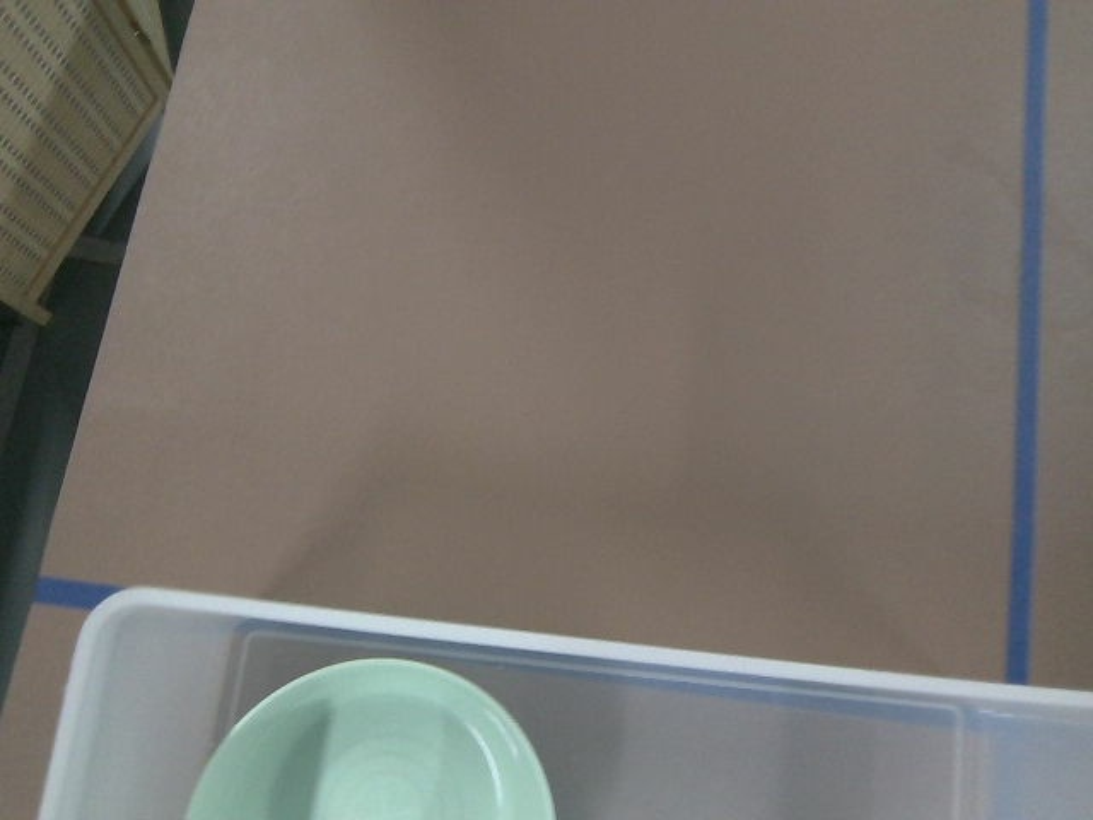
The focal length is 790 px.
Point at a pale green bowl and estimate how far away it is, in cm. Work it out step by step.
Position in the image: (381, 738)
Edges: (226, 739), (526, 739)
Size in pixels = 526 − 226 = 300 px
Real size ≈ 10.6 cm
Distance from the camera = focal length × real size ÷ size in pixels = 790 × 10.6 ÷ 300 = 27.9 cm
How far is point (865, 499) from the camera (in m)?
0.341
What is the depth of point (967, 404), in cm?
35.4
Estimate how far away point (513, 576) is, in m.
0.322
